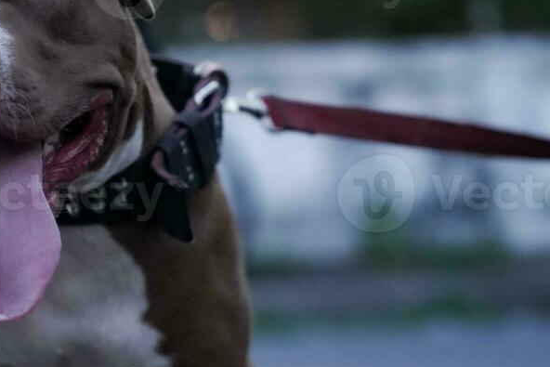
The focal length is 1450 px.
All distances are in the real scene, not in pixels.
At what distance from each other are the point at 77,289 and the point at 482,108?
30.4 feet

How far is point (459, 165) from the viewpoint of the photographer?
11143 millimetres

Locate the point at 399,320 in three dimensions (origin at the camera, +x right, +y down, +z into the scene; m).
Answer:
(0.84, 0.92, 9.84)

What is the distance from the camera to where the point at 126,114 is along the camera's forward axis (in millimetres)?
2418

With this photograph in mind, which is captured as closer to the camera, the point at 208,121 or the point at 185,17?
the point at 208,121

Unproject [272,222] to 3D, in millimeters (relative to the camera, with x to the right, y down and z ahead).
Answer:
(-19, 295, 10989)

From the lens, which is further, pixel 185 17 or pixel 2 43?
pixel 185 17

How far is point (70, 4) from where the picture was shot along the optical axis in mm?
2304

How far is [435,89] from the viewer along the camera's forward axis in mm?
11472

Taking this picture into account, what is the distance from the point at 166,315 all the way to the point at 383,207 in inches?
343

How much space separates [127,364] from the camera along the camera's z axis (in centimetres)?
253

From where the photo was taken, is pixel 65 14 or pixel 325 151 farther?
pixel 325 151

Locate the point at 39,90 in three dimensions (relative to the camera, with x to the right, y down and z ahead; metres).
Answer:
(-0.35, -0.14, 2.18)

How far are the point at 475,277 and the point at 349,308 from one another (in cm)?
100

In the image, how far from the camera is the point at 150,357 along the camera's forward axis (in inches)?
98.6

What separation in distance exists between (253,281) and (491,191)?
194 cm

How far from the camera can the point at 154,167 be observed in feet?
8.00

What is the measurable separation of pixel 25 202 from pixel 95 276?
31 centimetres

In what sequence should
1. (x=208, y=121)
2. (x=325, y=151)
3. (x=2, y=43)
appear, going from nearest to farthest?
(x=2, y=43) → (x=208, y=121) → (x=325, y=151)

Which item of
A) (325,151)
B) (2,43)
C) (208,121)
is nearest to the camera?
(2,43)

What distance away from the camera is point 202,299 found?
2485 mm

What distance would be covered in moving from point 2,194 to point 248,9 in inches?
383

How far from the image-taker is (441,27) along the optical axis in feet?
39.7
